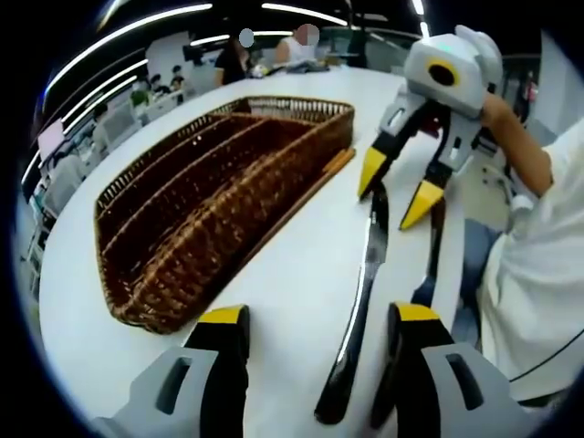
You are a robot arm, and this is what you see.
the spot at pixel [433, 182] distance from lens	0.14 metres.
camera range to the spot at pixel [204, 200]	0.19 metres.
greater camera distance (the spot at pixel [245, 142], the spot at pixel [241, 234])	The spot at pixel [245, 142].
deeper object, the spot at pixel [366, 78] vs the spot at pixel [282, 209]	The spot at pixel [366, 78].
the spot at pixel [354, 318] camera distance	0.12 metres.
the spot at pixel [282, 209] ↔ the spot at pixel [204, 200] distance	0.09 metres.
